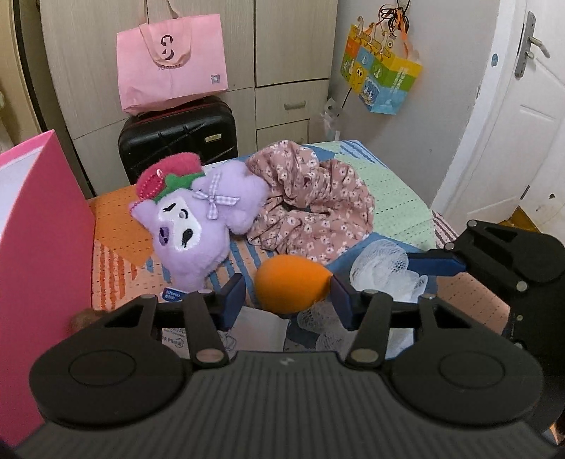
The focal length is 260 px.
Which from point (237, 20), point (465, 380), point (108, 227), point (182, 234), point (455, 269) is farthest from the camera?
point (237, 20)

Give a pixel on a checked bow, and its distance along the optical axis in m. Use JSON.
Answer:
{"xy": [215, 198], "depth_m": 0.183}

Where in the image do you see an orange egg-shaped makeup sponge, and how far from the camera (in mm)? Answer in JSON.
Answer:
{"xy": [291, 284], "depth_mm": 149}

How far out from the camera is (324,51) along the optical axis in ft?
2.907

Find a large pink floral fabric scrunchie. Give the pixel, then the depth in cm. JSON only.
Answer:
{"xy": [318, 205], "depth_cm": 19.6}

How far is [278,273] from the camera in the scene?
152 millimetres

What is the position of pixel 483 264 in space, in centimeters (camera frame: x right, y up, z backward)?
(11.7, -2.8, -12.2)

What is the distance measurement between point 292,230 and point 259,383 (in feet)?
0.470

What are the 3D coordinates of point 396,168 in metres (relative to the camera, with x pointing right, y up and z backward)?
(0.379, 0.167, -0.833)

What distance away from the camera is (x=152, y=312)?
0.078 metres

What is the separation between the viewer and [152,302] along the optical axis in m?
0.086

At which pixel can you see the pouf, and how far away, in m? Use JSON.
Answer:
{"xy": [385, 268], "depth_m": 0.155}

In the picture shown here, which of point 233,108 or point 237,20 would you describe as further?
point 233,108

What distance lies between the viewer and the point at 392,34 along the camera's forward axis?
57.9cm

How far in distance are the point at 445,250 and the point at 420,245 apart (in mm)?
73

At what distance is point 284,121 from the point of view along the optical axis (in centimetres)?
105.2

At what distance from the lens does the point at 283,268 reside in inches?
6.01

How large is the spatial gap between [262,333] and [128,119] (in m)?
0.819

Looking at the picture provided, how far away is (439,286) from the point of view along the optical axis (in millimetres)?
190

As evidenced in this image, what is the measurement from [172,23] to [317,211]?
0.717 meters

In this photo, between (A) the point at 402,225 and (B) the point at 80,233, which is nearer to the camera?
(B) the point at 80,233
